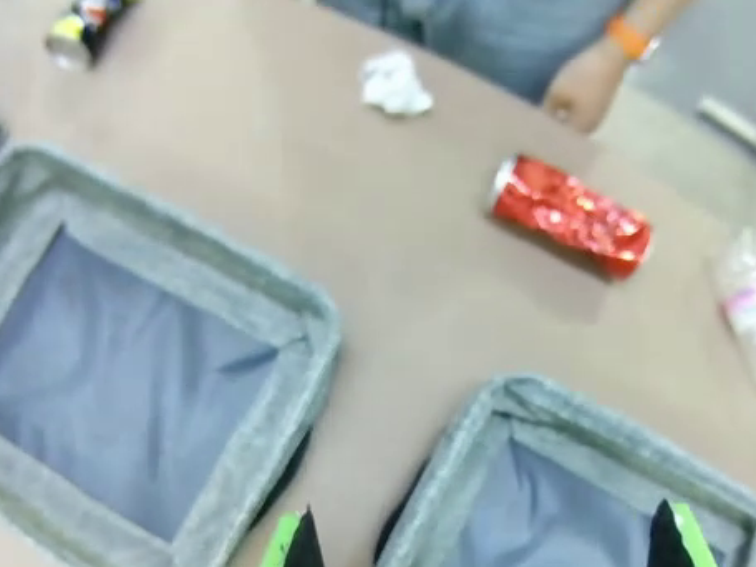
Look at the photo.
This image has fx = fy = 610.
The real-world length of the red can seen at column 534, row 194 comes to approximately 12.8 centimeters.
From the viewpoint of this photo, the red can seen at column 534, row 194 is 43.3 centimeters away.
